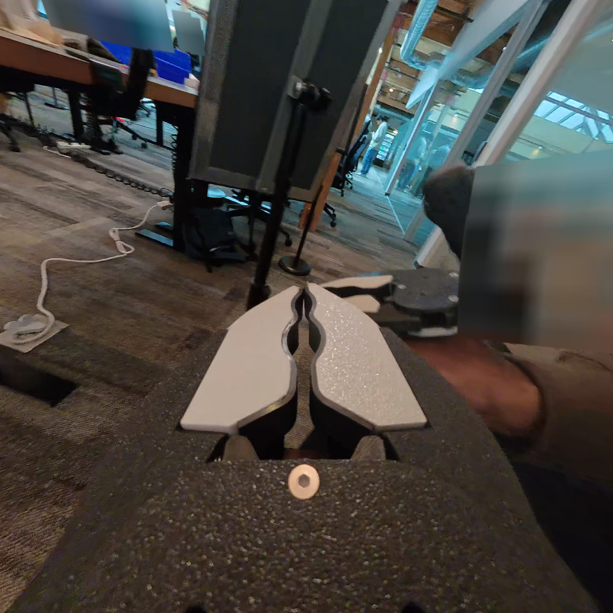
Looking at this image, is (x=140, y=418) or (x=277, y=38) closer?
(x=140, y=418)

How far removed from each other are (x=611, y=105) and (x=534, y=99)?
55.0 centimetres

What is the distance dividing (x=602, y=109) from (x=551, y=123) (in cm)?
32.8

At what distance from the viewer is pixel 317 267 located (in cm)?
204.5

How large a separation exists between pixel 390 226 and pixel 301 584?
173.28 inches

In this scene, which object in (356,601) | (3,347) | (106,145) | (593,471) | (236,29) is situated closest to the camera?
(356,601)

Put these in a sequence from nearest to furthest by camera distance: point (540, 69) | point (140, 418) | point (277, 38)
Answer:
point (140, 418)
point (277, 38)
point (540, 69)

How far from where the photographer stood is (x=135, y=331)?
41.33 inches

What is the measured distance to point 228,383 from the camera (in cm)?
7.5

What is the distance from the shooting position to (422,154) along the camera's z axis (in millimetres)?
4579

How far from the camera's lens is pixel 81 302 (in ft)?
3.543

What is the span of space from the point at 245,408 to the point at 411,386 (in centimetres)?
4.7

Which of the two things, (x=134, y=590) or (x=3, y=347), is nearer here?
(x=134, y=590)

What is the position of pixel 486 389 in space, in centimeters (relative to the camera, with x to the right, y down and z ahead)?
(12.3, 5.7, 17.7)

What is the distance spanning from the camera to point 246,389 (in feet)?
0.238

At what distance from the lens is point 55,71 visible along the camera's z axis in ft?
1.316

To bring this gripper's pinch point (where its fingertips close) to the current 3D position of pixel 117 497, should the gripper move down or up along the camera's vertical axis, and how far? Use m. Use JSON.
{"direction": "down", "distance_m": 0.047}

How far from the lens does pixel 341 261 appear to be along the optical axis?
7.535ft

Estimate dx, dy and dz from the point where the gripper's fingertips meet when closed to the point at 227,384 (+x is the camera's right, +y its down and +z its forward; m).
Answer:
(-0.022, 0.032, -0.070)

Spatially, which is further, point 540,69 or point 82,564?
point 540,69

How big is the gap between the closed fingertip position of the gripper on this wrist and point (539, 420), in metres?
0.173

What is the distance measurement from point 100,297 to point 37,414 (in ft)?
1.818

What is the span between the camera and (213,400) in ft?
0.229

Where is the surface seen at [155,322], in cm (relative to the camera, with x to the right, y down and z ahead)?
(-65.3, 7.1, 111.3)

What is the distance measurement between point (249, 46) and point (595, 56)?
257.5cm

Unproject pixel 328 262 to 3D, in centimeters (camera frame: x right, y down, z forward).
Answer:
(18.2, -36.8, 217.1)

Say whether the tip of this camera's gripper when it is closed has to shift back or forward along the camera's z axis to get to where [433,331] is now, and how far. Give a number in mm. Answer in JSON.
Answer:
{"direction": "forward", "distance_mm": 33}
